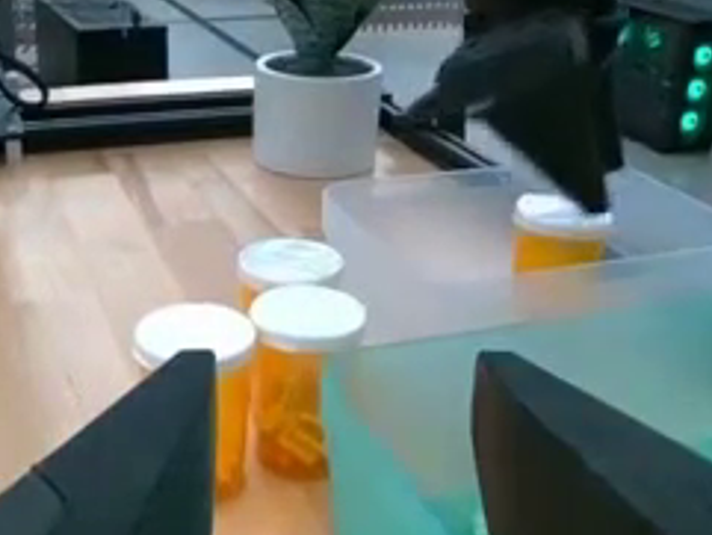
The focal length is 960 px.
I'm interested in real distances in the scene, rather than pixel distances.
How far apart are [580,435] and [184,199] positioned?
61.6 cm

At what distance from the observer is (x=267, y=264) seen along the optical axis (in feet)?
1.36

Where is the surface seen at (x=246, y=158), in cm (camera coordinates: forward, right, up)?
(77.0, -9.2, 8.9)

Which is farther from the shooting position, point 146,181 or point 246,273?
point 146,181

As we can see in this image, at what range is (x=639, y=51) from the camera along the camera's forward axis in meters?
3.59

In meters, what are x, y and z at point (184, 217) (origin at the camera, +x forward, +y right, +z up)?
(0.654, -0.121, 0.035)

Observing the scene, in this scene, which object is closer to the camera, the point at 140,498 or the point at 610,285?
the point at 140,498

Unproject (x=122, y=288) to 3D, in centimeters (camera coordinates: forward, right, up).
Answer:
(55.1, -13.9, -1.2)

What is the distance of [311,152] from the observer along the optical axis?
71.9cm

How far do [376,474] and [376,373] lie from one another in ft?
0.18

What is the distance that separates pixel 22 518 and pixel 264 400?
12.80 inches

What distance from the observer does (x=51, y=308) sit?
20.50 inches

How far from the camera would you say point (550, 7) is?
0.42 meters

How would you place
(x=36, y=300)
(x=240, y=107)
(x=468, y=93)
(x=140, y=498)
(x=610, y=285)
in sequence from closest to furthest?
1. (x=140, y=498)
2. (x=468, y=93)
3. (x=610, y=285)
4. (x=36, y=300)
5. (x=240, y=107)

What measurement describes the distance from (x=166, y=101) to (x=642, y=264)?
49.3 cm

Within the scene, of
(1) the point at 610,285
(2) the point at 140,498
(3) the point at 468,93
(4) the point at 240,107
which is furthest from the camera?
(4) the point at 240,107

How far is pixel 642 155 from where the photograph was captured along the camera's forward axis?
11.556ft

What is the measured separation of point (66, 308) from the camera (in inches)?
20.57

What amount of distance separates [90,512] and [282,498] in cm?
33.6

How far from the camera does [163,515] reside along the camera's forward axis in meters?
0.08

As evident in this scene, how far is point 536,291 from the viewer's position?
0.43 m

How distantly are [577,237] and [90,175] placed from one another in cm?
38.7

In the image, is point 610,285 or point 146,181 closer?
point 610,285
